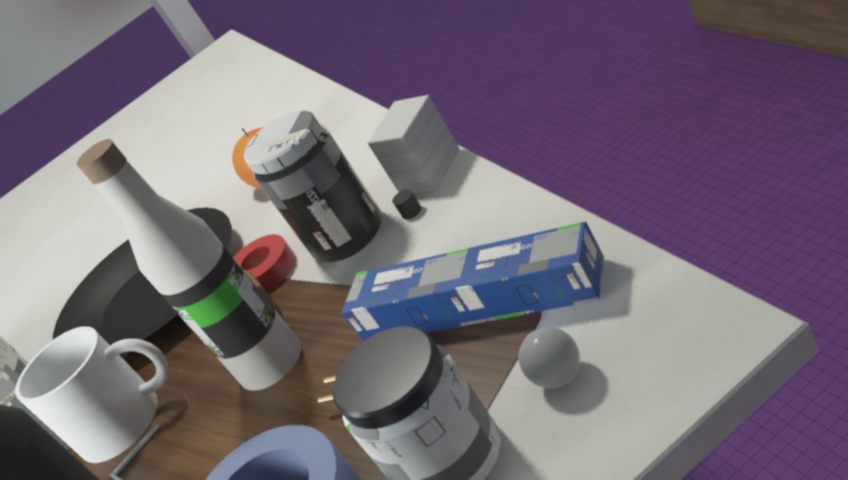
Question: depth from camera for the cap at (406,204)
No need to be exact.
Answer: 87 cm from the camera.

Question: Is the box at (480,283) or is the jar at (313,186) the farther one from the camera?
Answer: The jar.

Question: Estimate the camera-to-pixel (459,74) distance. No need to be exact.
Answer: Maybe 276 cm.

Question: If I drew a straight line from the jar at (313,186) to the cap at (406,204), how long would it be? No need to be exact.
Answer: Approximately 9 cm.

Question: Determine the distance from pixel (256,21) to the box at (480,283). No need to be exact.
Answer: Straight line: 351 cm.

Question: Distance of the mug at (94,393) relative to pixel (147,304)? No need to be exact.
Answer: ~20 cm

